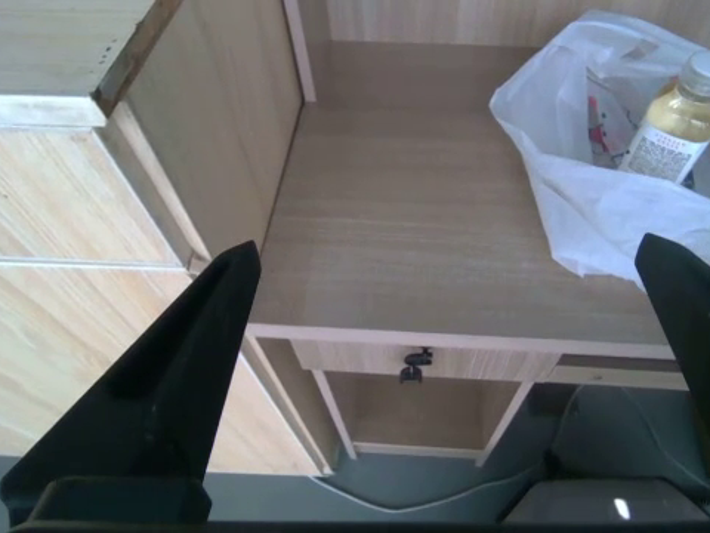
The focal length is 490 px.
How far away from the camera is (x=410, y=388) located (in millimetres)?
1003

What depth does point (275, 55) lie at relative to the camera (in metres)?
0.523

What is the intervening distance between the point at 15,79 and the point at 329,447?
80.9 cm

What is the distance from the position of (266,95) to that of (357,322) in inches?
9.50

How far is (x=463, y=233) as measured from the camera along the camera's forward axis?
0.504 metres

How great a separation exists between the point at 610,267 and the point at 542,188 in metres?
0.102

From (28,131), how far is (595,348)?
0.439 meters

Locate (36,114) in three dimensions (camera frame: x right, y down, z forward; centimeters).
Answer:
(-15.8, -7.5, 26.2)

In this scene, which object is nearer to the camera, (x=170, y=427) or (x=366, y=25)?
(x=170, y=427)

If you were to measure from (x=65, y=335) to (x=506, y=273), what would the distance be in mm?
423

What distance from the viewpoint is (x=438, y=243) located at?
49.9 cm

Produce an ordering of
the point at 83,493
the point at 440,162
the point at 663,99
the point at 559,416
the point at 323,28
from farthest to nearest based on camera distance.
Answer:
1. the point at 559,416
2. the point at 323,28
3. the point at 440,162
4. the point at 663,99
5. the point at 83,493

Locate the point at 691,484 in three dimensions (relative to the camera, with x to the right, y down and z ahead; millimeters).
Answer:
(692, 450, 958)

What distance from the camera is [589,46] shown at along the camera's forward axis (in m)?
0.527

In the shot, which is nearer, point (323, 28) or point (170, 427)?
point (170, 427)

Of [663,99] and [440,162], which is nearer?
[663,99]

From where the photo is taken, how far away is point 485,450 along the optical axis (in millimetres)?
897

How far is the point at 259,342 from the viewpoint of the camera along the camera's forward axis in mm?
518

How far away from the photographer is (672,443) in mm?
990

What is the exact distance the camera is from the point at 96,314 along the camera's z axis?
0.449m

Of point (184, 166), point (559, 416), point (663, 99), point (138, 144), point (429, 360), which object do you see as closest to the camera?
point (138, 144)

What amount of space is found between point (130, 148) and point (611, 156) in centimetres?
49.6

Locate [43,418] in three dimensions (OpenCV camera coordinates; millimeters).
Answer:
(-450, 220, 755)
